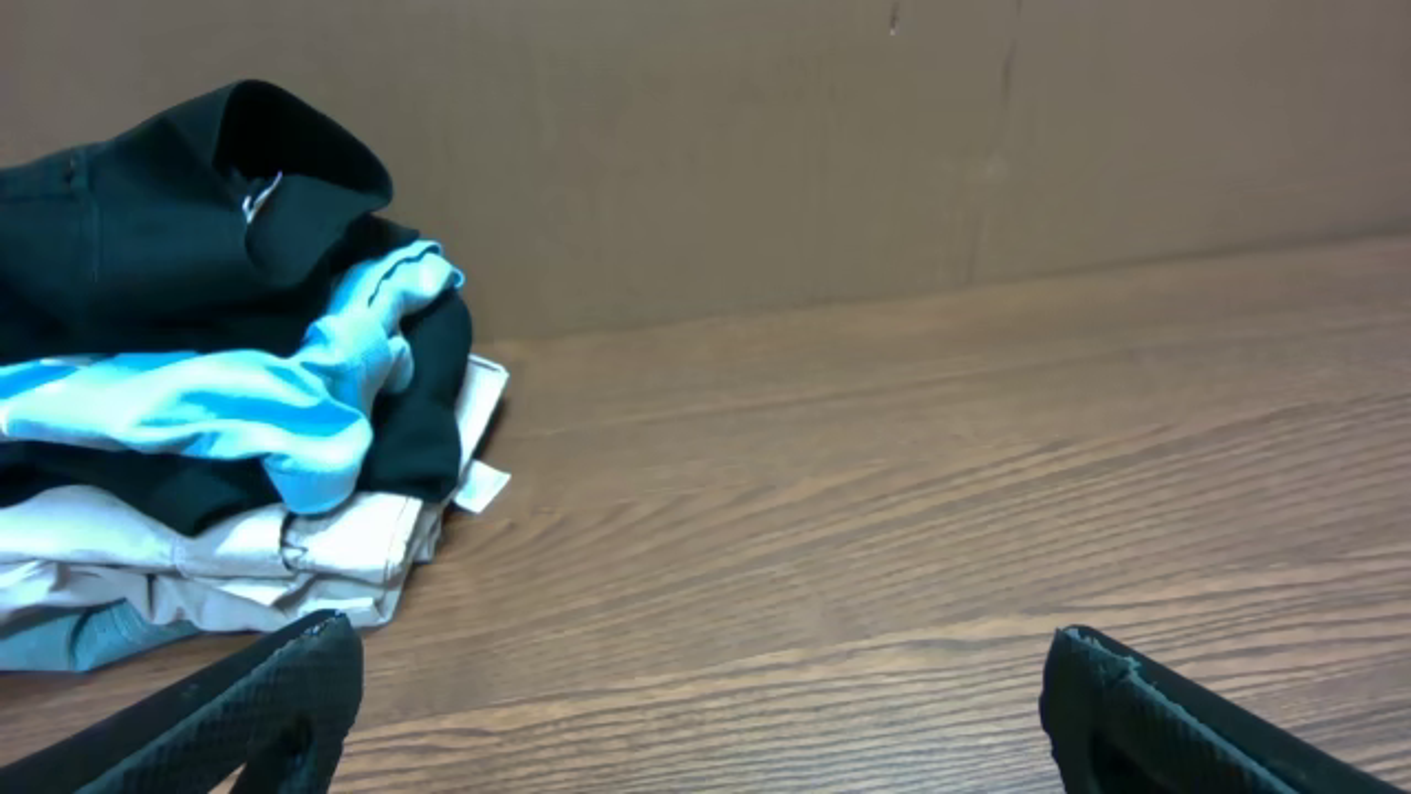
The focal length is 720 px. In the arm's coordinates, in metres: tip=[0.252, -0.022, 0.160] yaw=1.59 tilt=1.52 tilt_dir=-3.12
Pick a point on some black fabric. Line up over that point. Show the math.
Black fabric: pixel (139, 267)
Going straight down, the gripper lands: below the picture
Offset right in the picture ≈ -0.244 m
Offset up in the picture ≈ 0.226 m
Picture right, in the arm's axes = (cos(yaw), sin(yaw)) = (cos(1.59), sin(1.59)) = (-0.019, 1.000)
Picture up, in the arm's axes = (-sin(yaw), cos(yaw)) = (-1.000, -0.019)
Move = offset right × picture right + offset up × picture up = -0.244 × (-0.019, 1.000) + 0.226 × (-1.000, -0.019) = (-0.221, -0.248) m
New position = tip + move = (0.252, -0.022) + (-0.221, -0.248) = (0.031, -0.270) m
Distance to move = √((-0.221)² + (-0.248)²) = 0.332 m
Lined up to begin with (within 0.02 m)? 0.332 ≥ 0.02, so no
